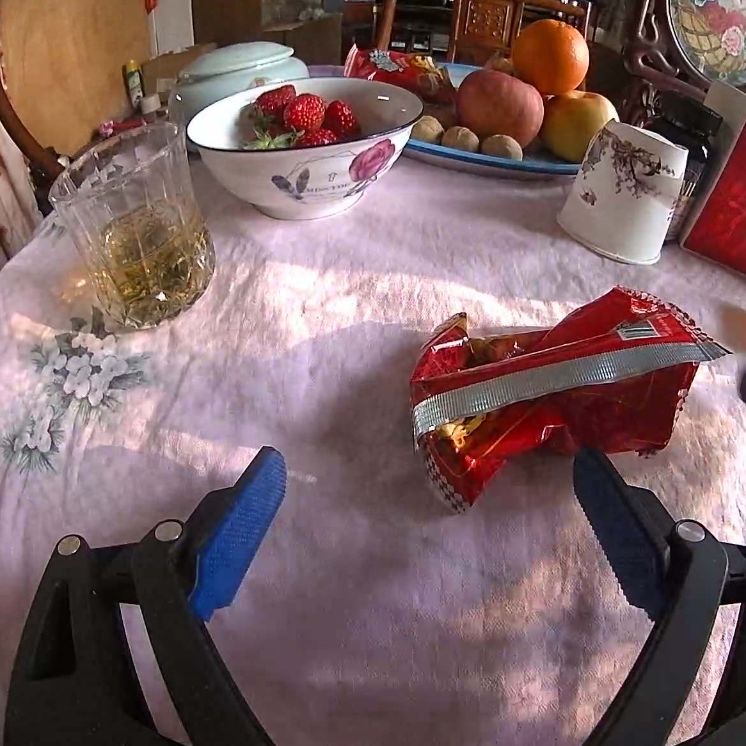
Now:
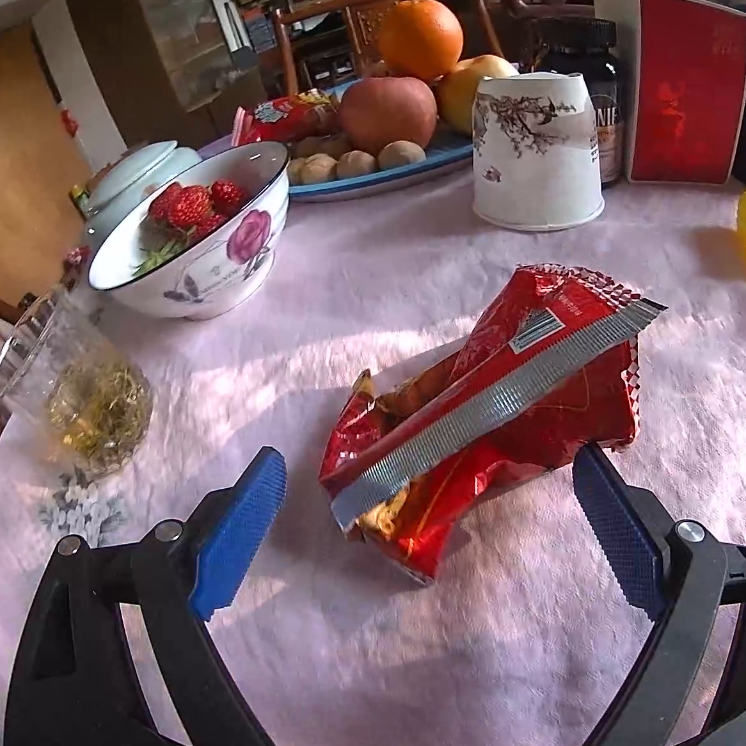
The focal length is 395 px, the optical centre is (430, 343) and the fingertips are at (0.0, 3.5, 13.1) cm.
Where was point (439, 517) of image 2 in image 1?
[501, 451]
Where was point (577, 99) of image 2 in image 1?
[678, 167]
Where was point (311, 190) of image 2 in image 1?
[420, 146]
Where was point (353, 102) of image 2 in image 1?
[477, 86]
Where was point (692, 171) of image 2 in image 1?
[732, 257]
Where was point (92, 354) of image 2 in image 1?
[176, 203]
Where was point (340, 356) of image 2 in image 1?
[429, 293]
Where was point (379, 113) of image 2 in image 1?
[498, 106]
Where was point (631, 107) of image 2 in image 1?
[706, 189]
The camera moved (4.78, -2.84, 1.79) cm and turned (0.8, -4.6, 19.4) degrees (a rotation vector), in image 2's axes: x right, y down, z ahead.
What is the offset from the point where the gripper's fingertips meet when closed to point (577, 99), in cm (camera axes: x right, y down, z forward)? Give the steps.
Match in image 1: (678, 167)
Lens distortion: too large to triangulate
Depth by eye ≈ 16.2 cm
Right of the camera ≈ 7.4 cm
Down from the camera ≈ -12.3 cm
From the fingertips = (right, down, depth) - fingertips = (7.4, -12.3, 16.2) - (0.0, 3.5, 13.1) = (7.4, -15.8, 3.1) cm
Is that point where the fingertips would close? no
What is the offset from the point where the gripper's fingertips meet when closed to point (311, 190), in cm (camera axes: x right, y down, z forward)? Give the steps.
Match in image 1: (420, 146)
Lens distortion: large, but it has little effect on this depth
Without the rotation = (420, 146) rotated by (-0.8, 4.6, -19.4) degrees = (388, 163)
Parallax in x = 388 - 311 = 77 px
Pixels from centre = 388 - 430 = -42 px
Depth = (focal length · move right - pixels from centre · move ahead) / parallax = (395 · 4.78 - (-42) · 1.79) / 77 = (1888.1 - (-75.18)) / 77 = 1963.28 / 77 = 25.5 cm
Right of the camera ≈ -8.4 cm
Down from the camera ≈ -10.8 cm
From the fingertips = (right, down, depth) - fingertips = (-8.4, -10.8, 25.5) - (0.0, 3.5, 13.1) = (-8.4, -14.3, 12.4) cm
Is that point where the fingertips would close? no
